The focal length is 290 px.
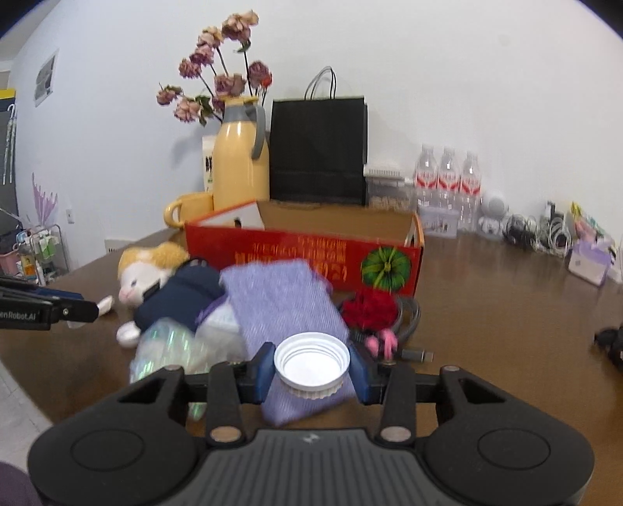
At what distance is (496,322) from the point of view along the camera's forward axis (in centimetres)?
29.2

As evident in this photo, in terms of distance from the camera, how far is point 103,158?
1013mm

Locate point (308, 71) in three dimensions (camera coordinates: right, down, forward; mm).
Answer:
(-12, -624, 697)

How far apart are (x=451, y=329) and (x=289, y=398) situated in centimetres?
19.5

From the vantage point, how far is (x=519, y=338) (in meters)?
0.260

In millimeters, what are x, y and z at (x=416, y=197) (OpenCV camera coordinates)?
(276, -222, 715)

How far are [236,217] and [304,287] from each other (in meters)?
0.315

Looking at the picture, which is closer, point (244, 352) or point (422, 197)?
point (244, 352)

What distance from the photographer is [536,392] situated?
0.184 meters

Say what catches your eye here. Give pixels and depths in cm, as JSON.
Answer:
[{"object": "shiny plastic wrapper", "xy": [171, 346], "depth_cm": 15.7}, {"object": "purple cloth pouch", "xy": [284, 308], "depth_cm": 23.3}, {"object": "red flower", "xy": [370, 308], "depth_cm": 26.4}]

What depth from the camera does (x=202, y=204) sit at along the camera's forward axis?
0.653 meters

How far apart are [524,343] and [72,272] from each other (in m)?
0.707

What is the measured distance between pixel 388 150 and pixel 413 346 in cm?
65.4

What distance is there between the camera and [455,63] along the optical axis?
0.570m

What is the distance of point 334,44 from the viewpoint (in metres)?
0.641

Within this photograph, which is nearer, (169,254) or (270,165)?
(169,254)

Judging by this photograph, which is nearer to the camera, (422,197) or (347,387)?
(347,387)

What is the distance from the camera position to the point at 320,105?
0.643 meters
